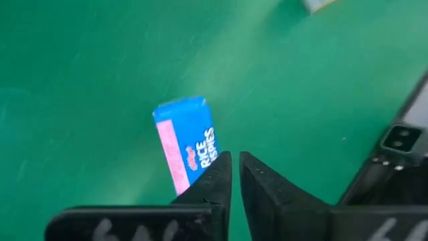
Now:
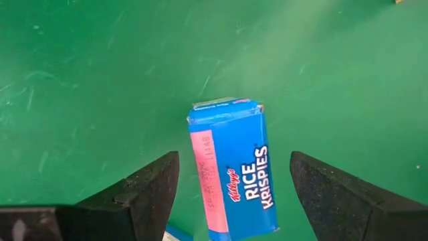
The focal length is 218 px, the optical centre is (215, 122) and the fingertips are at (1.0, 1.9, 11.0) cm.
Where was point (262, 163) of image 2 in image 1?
[210, 140]
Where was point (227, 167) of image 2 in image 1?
[185, 145]
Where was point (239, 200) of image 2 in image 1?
[196, 169]
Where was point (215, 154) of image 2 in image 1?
[175, 137]
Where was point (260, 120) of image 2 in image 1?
[206, 110]
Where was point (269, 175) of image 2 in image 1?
[216, 148]
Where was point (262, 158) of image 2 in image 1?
[210, 136]
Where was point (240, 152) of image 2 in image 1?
[194, 134]
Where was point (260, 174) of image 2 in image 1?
[210, 148]
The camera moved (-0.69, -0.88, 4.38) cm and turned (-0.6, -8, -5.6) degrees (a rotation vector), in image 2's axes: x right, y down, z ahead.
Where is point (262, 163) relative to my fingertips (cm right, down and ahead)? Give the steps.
Match in image 1: (210, 140)
Lens distortion: small
Without the rotation = (210, 140) rotated by (0.6, 8, 5.6) degrees = (239, 139)
Shift in y = 139 - 163 = -24 px
Pixels from centre = 139 - 122 = 17 px
Depth = (focal length * move down - pixels from centre * move ahead) / shift = (218 * (-0.88) - 17 * 4.38) / (-24) = (-191.84 - 74.46) / (-24) = -266.3 / (-24) = 11.1 cm
Right of the camera = (x - centre x) * depth / focal length = (262 - 215) * 11.1 / 218 = 2.4 cm
Down from the camera = (y - centre y) * depth / focal length = (163 - 122) * 11.1 / 218 = 2.1 cm
From the fingertips = (right, down, depth) - fingertips = (2.4, 2.1, 11.1) - (1.0, 1.9, 11.0) = (1.4, 0.2, 0.1) cm
Is that point where the fingertips would close? yes
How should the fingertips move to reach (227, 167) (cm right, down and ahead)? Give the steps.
Match in image 1: (185, 145)
Lens distortion: small
Without the rotation = (185, 145) rotated by (0.6, 8, 5.6) degrees = (214, 141)
Shift in y = 141 - 167 = -26 px
Pixels from centre = 141 - 122 = 19 px
Depth = (focal length * move down - pixels from centre * move ahead) / shift = (218 * (-0.88) - 19 * 4.38) / (-26) = (-191.84 - 83.22) / (-26) = -275.06 / (-26) = 10.6 cm
Right of the camera = (x - centre x) * depth / focal length = (227 - 215) * 10.6 / 218 = 0.6 cm
Down from the camera = (y - centre y) * depth / focal length = (167 - 122) * 10.6 / 218 = 2.2 cm
From the fingertips = (right, down, depth) - fingertips = (0.6, 2.2, 10.6) - (1.0, 1.9, 11.0) = (-0.4, 0.3, -0.4) cm
Is that point where the fingertips would close? yes
